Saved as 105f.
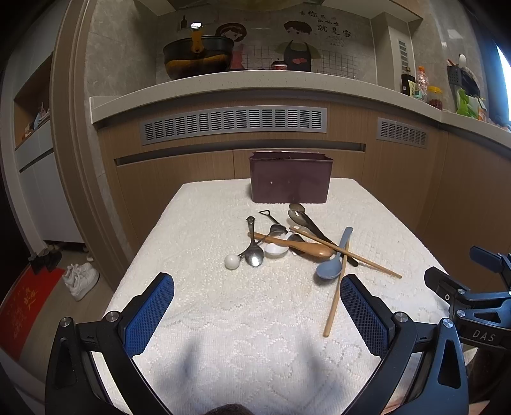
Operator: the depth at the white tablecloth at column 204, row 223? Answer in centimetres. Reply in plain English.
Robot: 38.1 cm.
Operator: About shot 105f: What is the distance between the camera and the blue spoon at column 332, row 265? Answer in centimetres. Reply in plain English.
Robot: It's 25.8 cm away.
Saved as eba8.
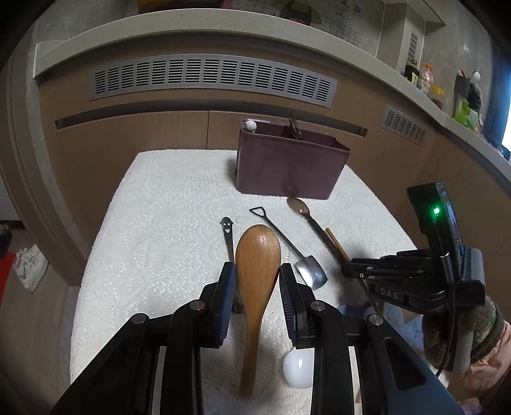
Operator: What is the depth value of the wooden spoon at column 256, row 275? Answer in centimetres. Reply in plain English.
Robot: It's about 11.8 cm away.
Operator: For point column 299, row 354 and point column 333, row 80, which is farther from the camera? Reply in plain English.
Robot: Probably point column 333, row 80.
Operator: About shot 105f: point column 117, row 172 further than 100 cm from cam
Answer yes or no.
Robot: no
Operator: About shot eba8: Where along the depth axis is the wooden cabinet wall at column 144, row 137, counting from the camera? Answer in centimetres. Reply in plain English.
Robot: About 37.9 cm from the camera.
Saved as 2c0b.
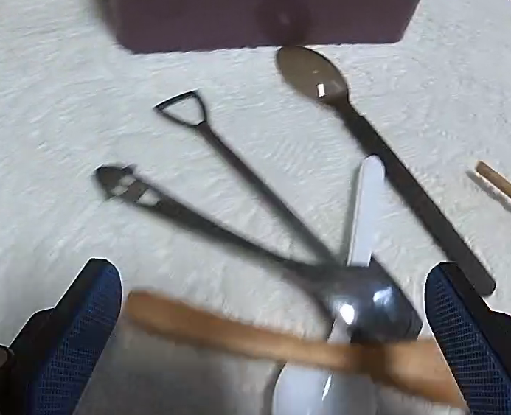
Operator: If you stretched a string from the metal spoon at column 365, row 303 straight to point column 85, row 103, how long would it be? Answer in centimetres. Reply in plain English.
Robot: Somewhere around 15.1 cm.
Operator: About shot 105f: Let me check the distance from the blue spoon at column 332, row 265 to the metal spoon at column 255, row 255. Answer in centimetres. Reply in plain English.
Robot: It comes to 11.4 cm.
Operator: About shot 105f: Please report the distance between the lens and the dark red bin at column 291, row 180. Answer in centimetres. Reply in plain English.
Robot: Looks like 41.9 cm.
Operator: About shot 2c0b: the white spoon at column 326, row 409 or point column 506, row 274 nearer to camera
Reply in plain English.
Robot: Should be the white spoon at column 326, row 409.
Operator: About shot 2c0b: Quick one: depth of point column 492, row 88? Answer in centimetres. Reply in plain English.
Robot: 25.0 cm from the camera.
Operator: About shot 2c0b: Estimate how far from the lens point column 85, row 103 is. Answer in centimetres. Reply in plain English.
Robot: Depth: 19.9 cm.
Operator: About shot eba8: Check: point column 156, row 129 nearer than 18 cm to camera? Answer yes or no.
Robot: no
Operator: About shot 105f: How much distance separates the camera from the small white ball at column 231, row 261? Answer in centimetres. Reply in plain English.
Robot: Looks like 27.0 cm.
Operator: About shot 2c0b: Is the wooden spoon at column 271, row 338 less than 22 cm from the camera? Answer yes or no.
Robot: yes
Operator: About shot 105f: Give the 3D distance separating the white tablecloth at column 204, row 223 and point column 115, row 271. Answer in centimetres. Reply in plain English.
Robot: Somewhere around 59.8 cm.
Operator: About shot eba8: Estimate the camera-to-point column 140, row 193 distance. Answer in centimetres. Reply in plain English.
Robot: About 27.9 cm.
